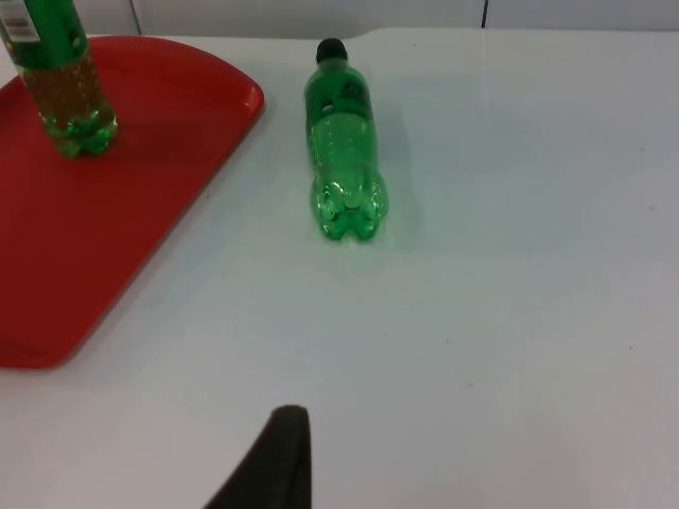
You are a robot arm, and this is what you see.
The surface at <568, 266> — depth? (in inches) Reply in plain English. The camera is separated from the surface at <568, 266> by 19.2 in.
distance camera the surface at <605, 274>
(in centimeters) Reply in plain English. The depth of the surface at <605, 274> is 48.1 cm.
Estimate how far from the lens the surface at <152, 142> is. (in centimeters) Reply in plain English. The surface at <152, 142> appears at a camera distance of 60.3 cm.
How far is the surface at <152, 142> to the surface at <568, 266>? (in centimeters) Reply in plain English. distance from the surface at <152, 142> to the surface at <568, 266> is roughly 38.2 cm
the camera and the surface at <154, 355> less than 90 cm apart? yes
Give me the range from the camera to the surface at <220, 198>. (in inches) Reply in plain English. The surface at <220, 198> sits 21.7 in from the camera.
